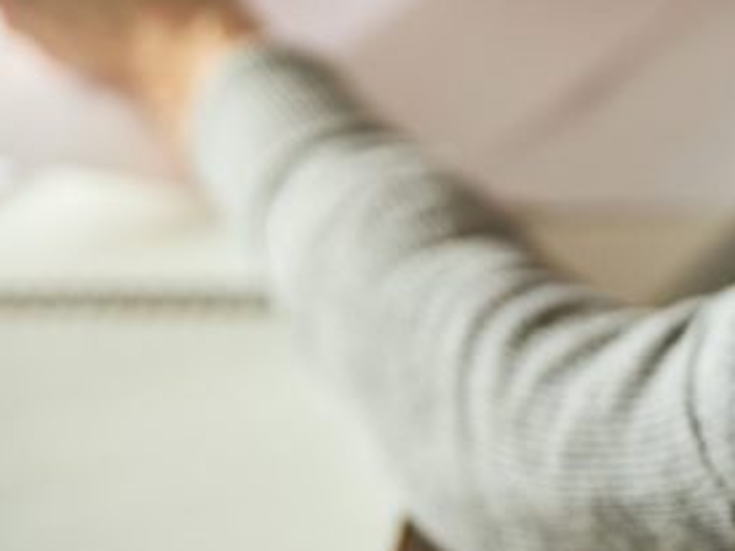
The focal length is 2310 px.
> distance from camera to the ribbed sleeve cuff located at (263, 124)? Give it in millimeters. Leave out the unit.
1030
> Tell me how far into the scene the point at (156, 226) sits, measured from the camera. Give it in millimeters. Leave out the unit.
1079
> How far off is the point at (207, 244) from whoever took this picture? Give it in millimeters. Leave out the unit.
1064
> If I'm looking through this camera, how far away is the point at (634, 258)? Give it in millimeters. Leave out the unit.
1060
